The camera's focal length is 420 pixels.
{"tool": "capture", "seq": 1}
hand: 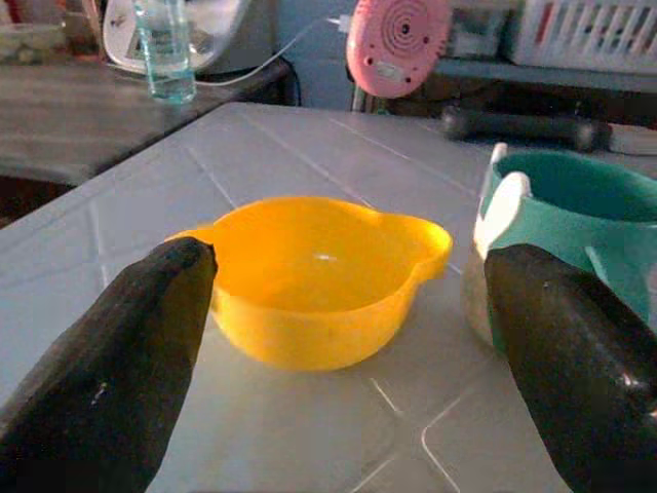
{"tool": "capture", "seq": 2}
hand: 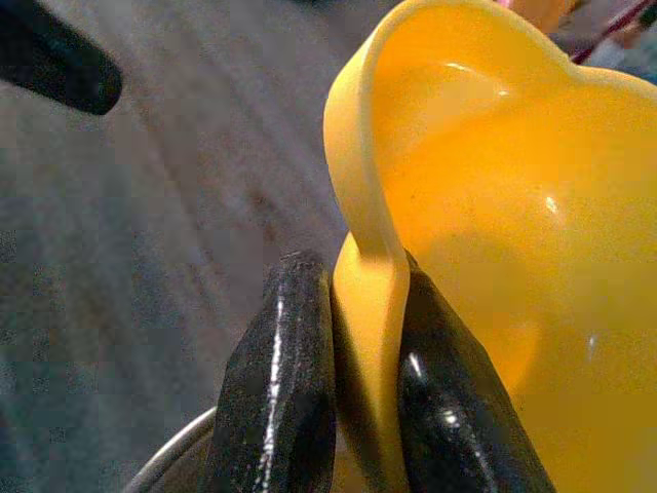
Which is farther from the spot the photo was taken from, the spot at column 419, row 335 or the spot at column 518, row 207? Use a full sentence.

Of the spot at column 419, row 335 and the spot at column 518, row 207, the more remote from the camera is the spot at column 518, row 207.

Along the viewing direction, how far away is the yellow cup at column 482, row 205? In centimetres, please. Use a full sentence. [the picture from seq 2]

From the lens, the yellow cup at column 482, row 205 is about 13.4 centimetres away.

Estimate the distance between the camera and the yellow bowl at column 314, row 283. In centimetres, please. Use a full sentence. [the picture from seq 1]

Along the camera's viewing axis, the yellow bowl at column 314, row 283 is 24.2 centimetres out.

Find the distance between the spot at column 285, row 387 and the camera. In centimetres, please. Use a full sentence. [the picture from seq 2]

Seen from the camera, the spot at column 285, row 387 lies at a depth of 5.7 centimetres.

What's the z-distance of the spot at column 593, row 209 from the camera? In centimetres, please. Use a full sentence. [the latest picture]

The scene depth at the spot at column 593, row 209 is 13.4 centimetres.

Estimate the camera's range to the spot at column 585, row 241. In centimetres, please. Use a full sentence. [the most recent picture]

The spot at column 585, row 241 is at a depth of 13.7 centimetres.

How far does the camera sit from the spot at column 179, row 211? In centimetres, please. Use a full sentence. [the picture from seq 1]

Judging by eye, the spot at column 179, row 211 is 32.5 centimetres from the camera.

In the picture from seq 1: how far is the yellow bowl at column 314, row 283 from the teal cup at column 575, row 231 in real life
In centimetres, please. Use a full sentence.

The real-world distance between the teal cup at column 575, row 231 and the yellow bowl at column 314, row 283 is approximately 13.6 centimetres.

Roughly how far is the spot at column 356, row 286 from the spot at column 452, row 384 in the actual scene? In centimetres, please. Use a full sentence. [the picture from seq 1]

Between the spot at column 356, row 286 and the spot at column 452, row 384, the distance is 7.3 centimetres.

